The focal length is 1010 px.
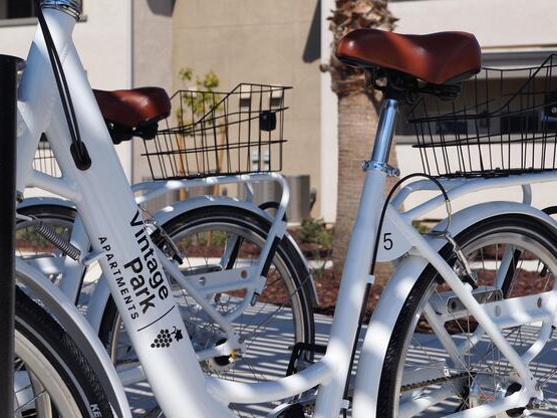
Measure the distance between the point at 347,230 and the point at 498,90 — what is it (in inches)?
263

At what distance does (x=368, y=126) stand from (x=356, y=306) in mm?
5080

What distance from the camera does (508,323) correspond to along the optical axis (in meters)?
3.01

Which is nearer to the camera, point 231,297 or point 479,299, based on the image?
point 479,299

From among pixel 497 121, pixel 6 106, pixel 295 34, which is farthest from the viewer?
pixel 295 34

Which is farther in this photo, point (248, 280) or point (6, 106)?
point (248, 280)

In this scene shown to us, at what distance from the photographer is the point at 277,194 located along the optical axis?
1530 cm

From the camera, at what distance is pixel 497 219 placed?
117 inches

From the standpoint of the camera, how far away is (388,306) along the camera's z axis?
2716 millimetres

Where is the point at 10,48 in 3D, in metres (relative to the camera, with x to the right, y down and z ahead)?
(-4.56, -2.72, 17.16)

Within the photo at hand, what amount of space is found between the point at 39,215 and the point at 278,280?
1.10 m

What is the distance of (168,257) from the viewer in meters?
3.53

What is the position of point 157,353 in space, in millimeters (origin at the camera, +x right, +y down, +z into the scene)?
(-272, 323, 2257)

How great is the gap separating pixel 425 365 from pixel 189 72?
13.2 metres

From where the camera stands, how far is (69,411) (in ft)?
6.60

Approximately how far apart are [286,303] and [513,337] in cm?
108

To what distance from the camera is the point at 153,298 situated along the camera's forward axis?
7.42ft

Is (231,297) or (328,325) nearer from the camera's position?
(231,297)

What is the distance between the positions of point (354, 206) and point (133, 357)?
437cm

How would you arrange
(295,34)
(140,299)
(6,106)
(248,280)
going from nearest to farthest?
(6,106) → (140,299) → (248,280) → (295,34)

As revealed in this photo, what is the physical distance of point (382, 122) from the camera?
278cm

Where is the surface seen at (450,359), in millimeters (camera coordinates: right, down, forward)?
(537, 469, 3141)

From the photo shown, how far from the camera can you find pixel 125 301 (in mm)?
2225
